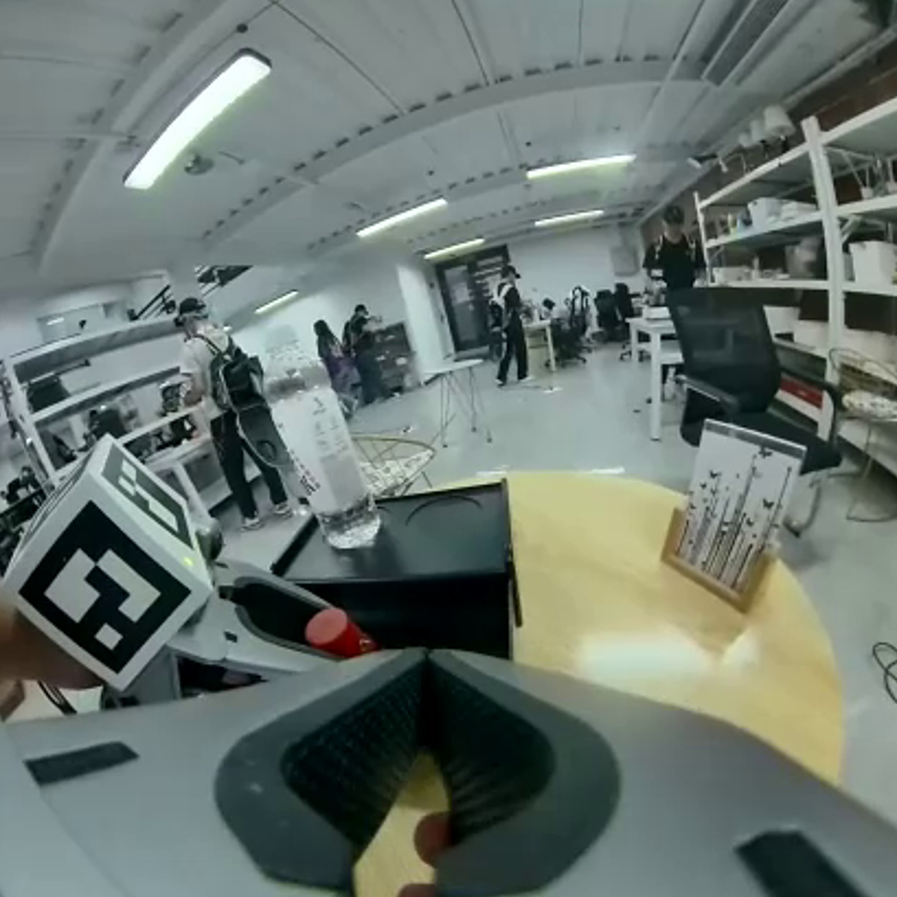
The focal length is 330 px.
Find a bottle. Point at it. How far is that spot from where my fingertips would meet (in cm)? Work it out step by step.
Where the fingertips would meet: at (405, 645), depth ≈ 10.7 cm
Bottle: at (308, 413), depth ≈ 27.9 cm
Ahead = object depth − fingertip depth = 27.9 − 10.7 = 17.2 cm
Right of the fingertips ≈ -9.7 cm
Down from the fingertips ≈ -12.0 cm
Distance = √(ahead² + right² + down²) = √(17.2² + (-9.7)² + (-12.0)²) = 23.1 cm
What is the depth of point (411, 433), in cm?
355.2
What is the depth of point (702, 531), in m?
0.263
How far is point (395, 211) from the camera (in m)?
4.012
